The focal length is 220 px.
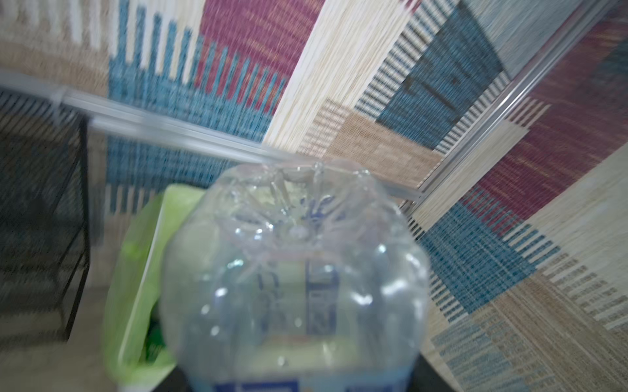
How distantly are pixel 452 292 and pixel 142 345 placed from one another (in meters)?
0.71

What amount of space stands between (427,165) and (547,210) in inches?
10.10

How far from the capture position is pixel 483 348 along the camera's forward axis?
0.55 metres

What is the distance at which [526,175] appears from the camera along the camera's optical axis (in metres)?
0.52

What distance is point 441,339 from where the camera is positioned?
2.032 ft

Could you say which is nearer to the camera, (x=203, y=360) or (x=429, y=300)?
(x=203, y=360)

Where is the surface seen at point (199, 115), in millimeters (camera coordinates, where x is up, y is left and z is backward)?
(106, 156, -329)

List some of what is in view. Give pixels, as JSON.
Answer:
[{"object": "bottle", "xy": [295, 271]}]

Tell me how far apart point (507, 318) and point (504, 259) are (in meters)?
0.12

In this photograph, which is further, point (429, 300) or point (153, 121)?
point (429, 300)

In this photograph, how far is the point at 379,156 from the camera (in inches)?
20.79

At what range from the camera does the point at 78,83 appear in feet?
0.85

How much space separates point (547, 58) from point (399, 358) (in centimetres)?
74.1

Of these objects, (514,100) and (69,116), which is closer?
(69,116)

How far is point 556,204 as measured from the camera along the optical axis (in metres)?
0.47

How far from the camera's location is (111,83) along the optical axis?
0.882 ft

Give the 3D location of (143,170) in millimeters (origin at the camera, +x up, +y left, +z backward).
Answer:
(31, 265, -362)

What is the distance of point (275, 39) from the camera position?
0.977 feet
